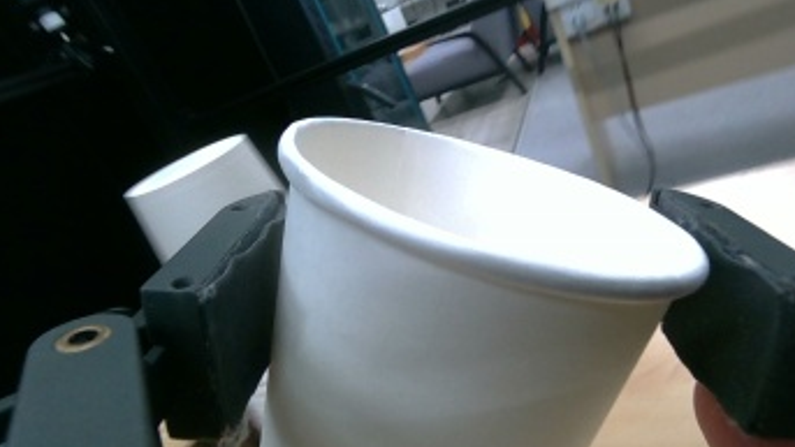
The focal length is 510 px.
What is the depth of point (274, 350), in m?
0.079
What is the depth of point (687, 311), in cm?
8.3
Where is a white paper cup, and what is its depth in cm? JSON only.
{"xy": [483, 276], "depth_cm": 5.4}
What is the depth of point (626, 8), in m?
1.283
